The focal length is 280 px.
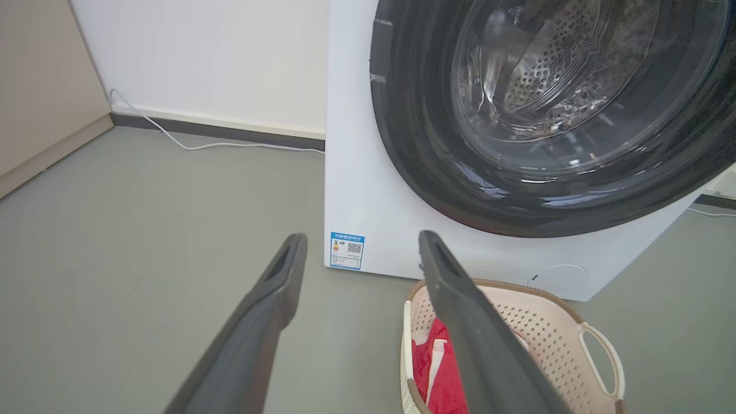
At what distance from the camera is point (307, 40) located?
105.9cm

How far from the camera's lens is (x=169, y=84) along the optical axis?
1230 millimetres

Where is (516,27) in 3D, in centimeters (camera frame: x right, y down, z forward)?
(19.3, -24.9, 35.5)

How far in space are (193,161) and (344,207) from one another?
0.835m

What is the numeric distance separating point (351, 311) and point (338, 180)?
0.321 m

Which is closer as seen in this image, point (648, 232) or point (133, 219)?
point (648, 232)

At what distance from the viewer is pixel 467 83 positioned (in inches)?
15.88

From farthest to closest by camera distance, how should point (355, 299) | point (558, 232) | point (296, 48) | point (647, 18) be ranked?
1. point (296, 48)
2. point (355, 299)
3. point (558, 232)
4. point (647, 18)

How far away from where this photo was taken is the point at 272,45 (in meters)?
1.086

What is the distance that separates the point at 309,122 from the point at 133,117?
2.714 feet

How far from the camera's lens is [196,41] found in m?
1.102

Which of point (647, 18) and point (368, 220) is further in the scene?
point (368, 220)

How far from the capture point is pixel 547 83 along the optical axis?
0.396 metres

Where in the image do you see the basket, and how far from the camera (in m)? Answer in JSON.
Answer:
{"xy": [546, 339], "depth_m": 0.526}

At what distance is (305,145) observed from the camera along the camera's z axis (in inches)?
51.74

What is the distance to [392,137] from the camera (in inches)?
17.24

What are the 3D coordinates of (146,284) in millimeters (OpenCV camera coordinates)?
(-538, 162, 668)

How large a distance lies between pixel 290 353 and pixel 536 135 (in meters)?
0.608
